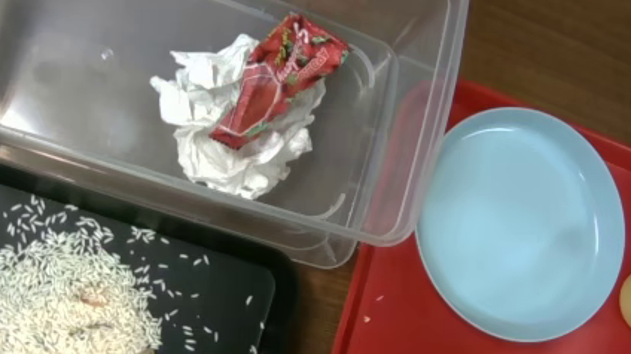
<question>Is the width of the red wrapper shorter than 0.02 m?</question>
<answer>No</answer>
<question>What should the robot do to move the red wrapper at (298, 55) to where the plate at (520, 231) is? Give the distances along the camera's left/right, up/down and forward/back.</question>
<answer>0.181 m right; 0.128 m down; 0.042 m forward</answer>
